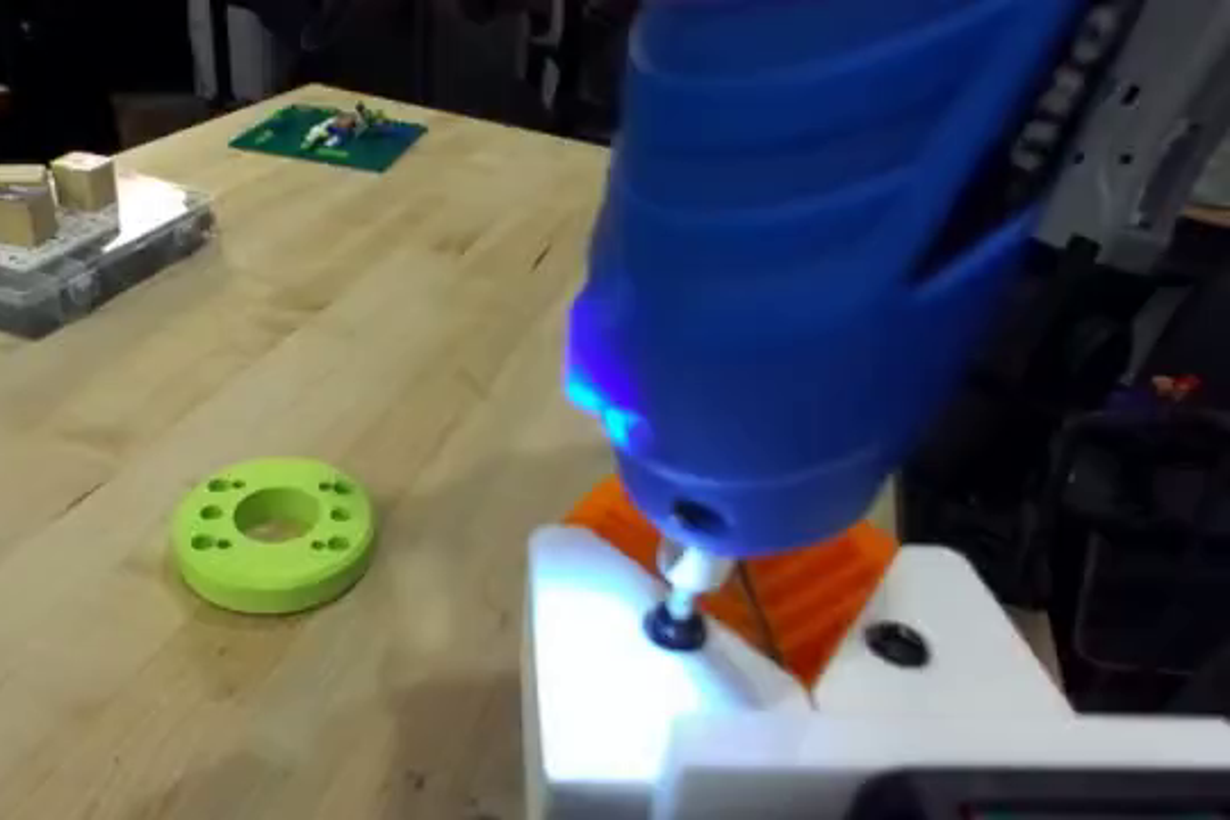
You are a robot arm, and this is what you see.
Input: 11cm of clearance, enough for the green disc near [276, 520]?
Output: Yes
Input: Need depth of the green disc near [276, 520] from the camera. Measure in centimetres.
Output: Approximately 39.5cm
